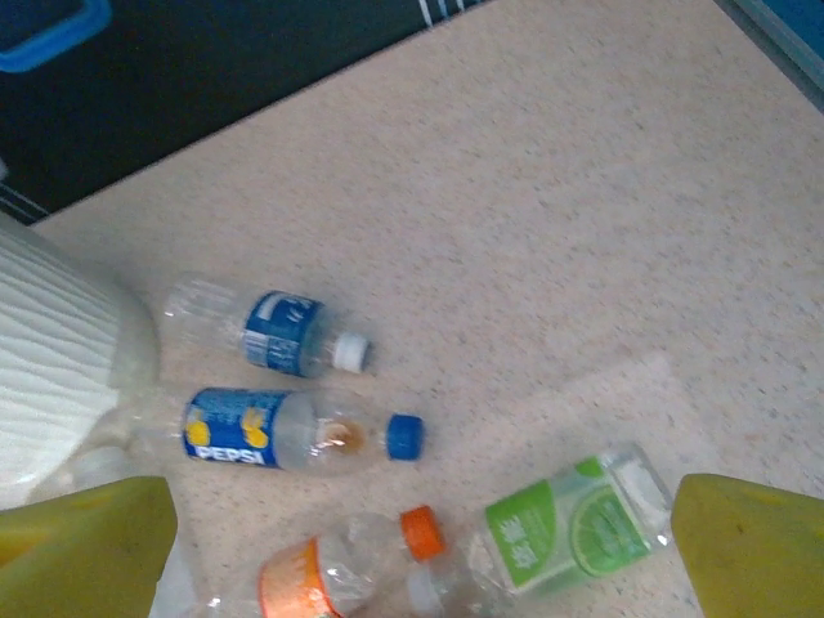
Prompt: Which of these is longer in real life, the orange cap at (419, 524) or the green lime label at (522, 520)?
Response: green lime label

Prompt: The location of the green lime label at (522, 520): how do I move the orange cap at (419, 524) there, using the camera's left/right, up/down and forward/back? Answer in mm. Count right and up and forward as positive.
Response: [57, 14, -29]

